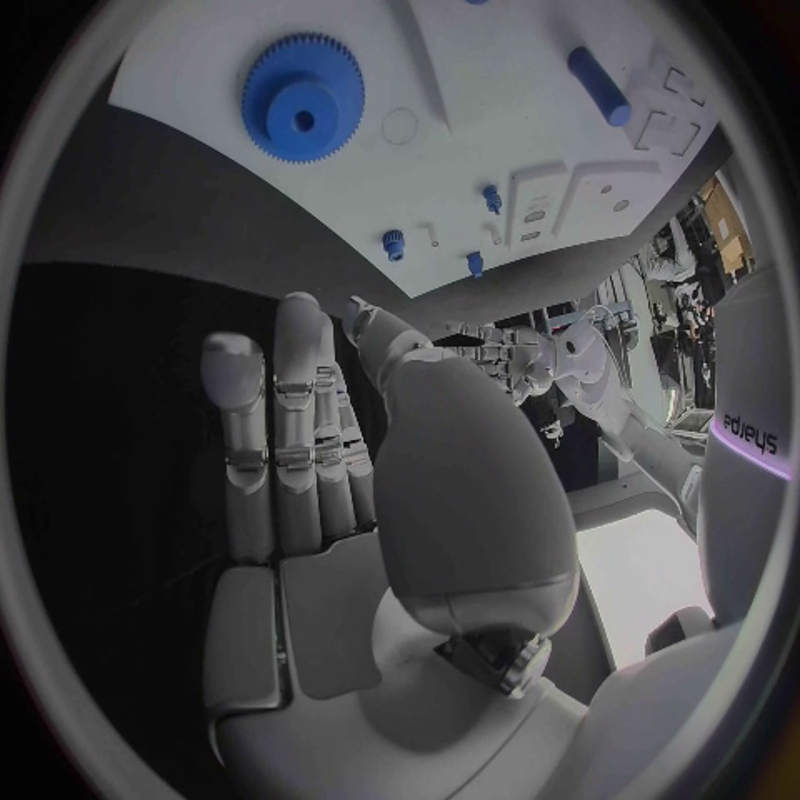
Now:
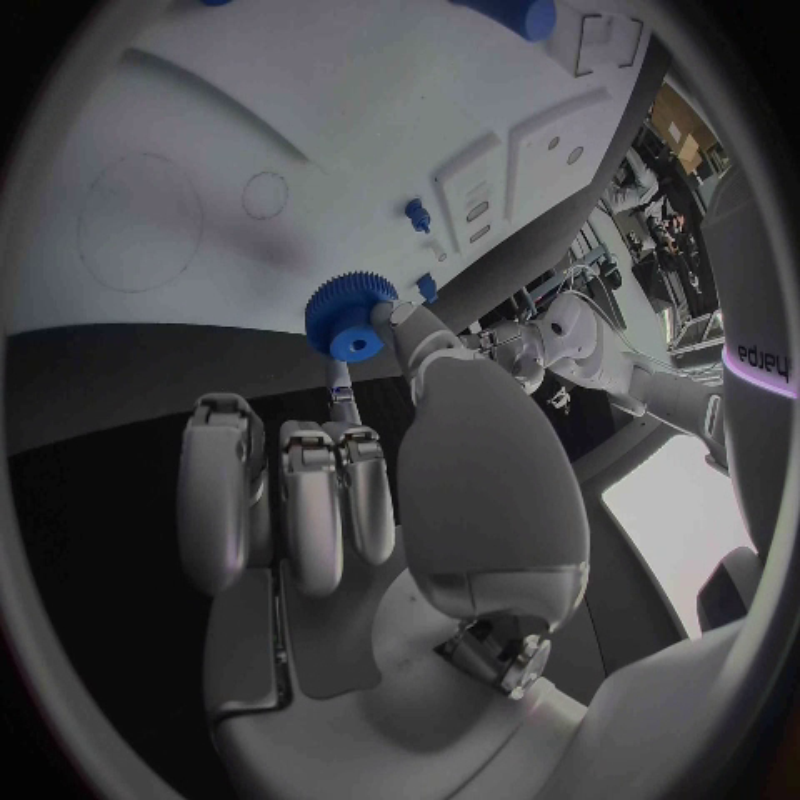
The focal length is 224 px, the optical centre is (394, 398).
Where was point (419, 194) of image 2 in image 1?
[498, 182]
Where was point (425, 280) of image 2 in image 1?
[475, 257]
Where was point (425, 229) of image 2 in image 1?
[496, 211]
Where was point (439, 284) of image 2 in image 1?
[485, 264]
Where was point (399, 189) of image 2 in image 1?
[487, 171]
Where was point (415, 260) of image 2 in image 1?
[476, 235]
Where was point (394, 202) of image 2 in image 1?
[479, 180]
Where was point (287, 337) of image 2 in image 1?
[350, 255]
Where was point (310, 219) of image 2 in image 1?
[420, 162]
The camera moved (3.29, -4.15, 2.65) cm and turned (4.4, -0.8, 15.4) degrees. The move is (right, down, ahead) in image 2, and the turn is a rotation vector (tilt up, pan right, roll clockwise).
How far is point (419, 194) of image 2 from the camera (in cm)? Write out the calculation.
Same point in image 1: (498, 182)
Lens distortion: too large to triangulate
Depth by eye ≈ 13.1 cm
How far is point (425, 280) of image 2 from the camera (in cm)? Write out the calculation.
Same point in image 1: (475, 257)
Lens distortion: too large to triangulate
Depth by eye ≈ 23.4 cm
